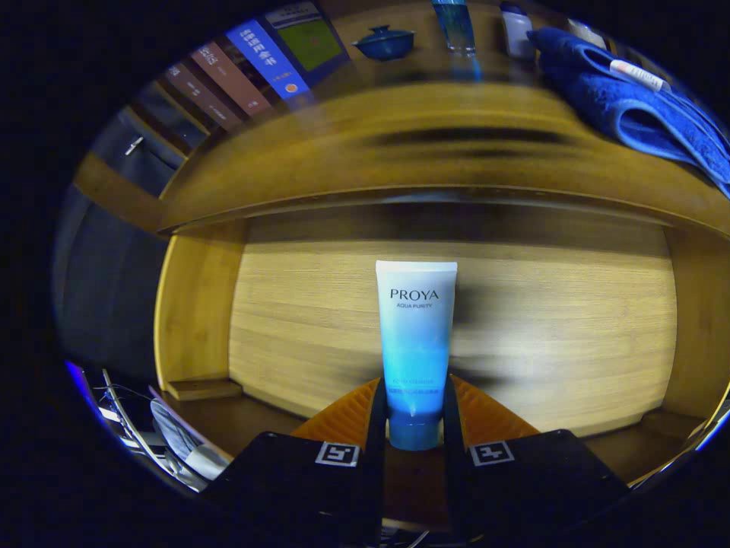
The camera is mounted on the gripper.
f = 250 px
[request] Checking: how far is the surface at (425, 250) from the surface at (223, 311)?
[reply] 23.6 cm
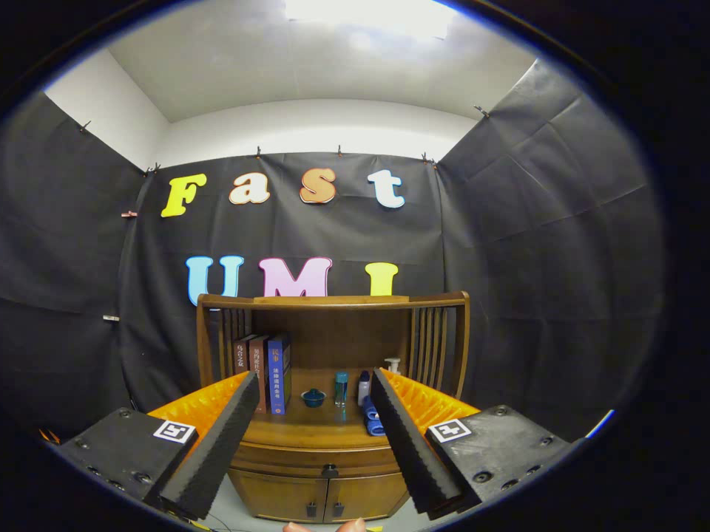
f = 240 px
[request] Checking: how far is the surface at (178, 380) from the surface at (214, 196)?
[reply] 118.2 cm
